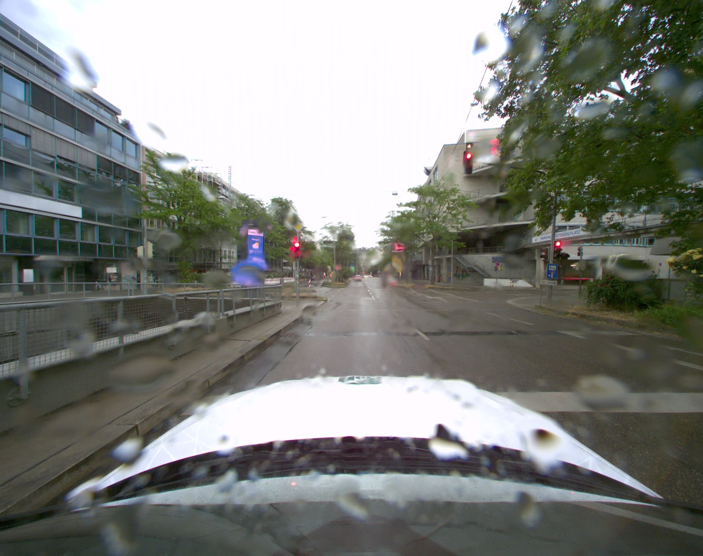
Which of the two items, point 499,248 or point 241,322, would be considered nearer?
point 241,322

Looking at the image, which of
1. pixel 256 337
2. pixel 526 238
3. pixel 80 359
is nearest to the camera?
pixel 256 337

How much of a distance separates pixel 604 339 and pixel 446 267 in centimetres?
4077

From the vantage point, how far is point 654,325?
23.9 ft

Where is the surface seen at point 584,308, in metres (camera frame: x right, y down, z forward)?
(9.28, 1.28, 10.70)

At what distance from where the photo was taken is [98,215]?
2360cm

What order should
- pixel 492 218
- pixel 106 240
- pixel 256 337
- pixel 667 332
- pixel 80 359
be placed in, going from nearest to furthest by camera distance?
pixel 256 337, pixel 667 332, pixel 80 359, pixel 106 240, pixel 492 218

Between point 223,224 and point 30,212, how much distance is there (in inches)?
532

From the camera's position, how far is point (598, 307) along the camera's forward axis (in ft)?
35.8

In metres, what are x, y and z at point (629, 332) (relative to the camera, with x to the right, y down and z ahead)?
(7.35, 1.50, 7.08)

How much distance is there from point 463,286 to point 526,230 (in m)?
12.2

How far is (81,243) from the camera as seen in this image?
22.3 metres

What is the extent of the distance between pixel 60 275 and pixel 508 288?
4425 centimetres

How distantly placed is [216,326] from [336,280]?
42982mm

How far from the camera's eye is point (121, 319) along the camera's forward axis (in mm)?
3522

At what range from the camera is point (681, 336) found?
657 centimetres

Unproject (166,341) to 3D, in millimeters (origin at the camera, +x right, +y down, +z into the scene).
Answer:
(-3161, 1063, 4380)

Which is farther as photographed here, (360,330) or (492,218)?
(492,218)

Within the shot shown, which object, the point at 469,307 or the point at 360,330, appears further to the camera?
the point at 469,307

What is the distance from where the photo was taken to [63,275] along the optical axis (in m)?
22.6

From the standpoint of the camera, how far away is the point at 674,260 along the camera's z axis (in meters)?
7.26

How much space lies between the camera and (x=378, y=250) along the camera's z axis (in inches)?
1650

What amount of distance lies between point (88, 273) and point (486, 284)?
147 feet
